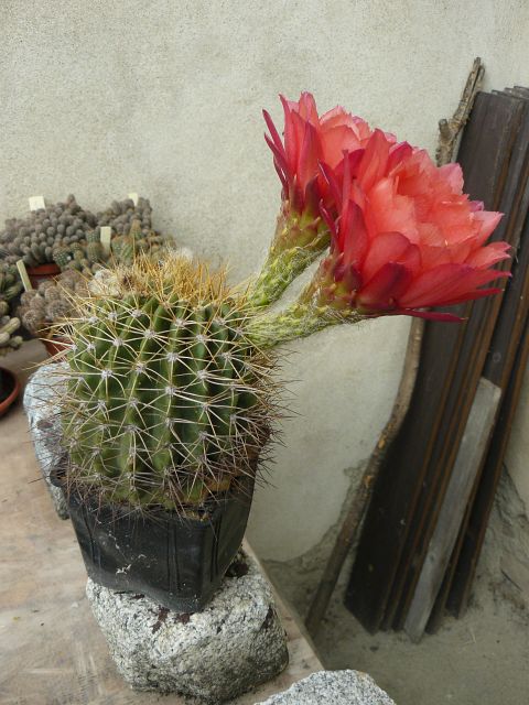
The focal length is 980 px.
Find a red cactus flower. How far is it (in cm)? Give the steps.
Pixel: (403, 236)
Edge pixels: (322, 172), (492, 293)
Size in pixels = √((492 − 322)² + (293 − 172)²) = 209 px
True size ≈ 12.5 cm
Distance = focal length × true size / size in pixels = 980 × 12.5 / 209 = 58.6 cm
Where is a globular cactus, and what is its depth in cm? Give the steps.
Pixel: (165, 387)
Edge pixels: (157, 503), (174, 255)
Size in pixels = √((174 − 157)² + (503 − 255)²) = 249 px
True size ≈ 16.7 cm
Distance = focal length × true size / size in pixels = 980 × 16.7 / 249 = 65.7 cm
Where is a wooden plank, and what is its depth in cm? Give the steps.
Pixel: (430, 384)
Edge pixels: (364, 622), (505, 98)
Size in pixels = √((505 − 364)² + (622 − 98)²) = 543 px
True size ≈ 74.9 cm
Distance = focal length × true size / size in pixels = 980 × 74.9 / 543 = 135.2 cm
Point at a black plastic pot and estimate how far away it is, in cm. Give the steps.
Pixel: (161, 549)
Edge pixels: (82, 549), (238, 549)
Size in pixels = 238 − 82 = 156 px
True size ≈ 11.5 cm
Distance = focal length × true size / size in pixels = 980 × 11.5 / 156 = 72.2 cm
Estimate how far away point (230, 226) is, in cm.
122.4
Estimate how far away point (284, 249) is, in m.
0.656
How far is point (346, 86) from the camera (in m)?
1.196
